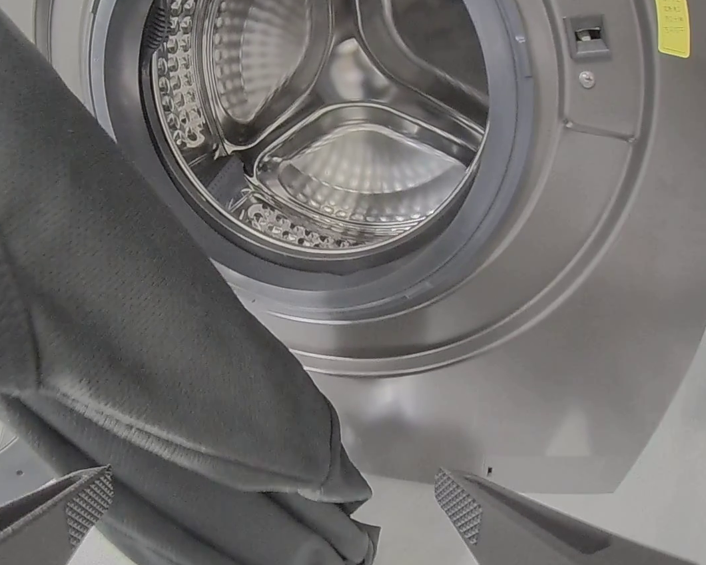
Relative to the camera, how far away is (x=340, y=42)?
403 millimetres

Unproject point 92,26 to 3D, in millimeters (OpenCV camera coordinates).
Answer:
(-181, -201, 176)

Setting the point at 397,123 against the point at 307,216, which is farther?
the point at 307,216

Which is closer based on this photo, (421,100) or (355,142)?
(421,100)

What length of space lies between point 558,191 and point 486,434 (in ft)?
0.787

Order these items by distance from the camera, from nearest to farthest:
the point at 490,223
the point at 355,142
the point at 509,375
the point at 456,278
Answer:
the point at 490,223, the point at 456,278, the point at 509,375, the point at 355,142

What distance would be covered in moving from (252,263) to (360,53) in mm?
310

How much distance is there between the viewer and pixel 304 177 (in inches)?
22.36

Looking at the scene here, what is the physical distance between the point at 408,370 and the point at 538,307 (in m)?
0.119

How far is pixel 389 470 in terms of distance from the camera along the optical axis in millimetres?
424

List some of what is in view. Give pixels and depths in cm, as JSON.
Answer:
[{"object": "shiny drum", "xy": [332, 93], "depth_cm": 45.5}]

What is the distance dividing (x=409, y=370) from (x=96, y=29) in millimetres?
374

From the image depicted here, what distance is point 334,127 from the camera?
0.493m

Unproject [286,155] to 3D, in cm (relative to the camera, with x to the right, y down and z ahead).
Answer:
(-10.2, -21.0, 54.5)

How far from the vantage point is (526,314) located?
0.786 ft

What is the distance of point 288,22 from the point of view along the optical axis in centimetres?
40.4

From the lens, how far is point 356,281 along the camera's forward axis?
0.283 m

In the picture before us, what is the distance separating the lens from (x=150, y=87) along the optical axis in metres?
0.272
